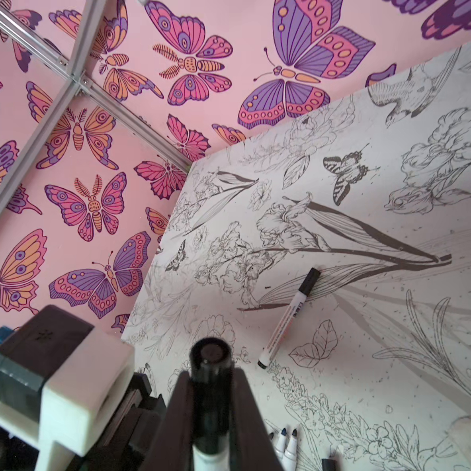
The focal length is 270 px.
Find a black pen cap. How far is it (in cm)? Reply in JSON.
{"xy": [210, 352], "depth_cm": 7.8}
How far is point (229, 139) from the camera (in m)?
0.716
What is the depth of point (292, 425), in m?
0.295
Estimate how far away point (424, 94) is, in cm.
34.8
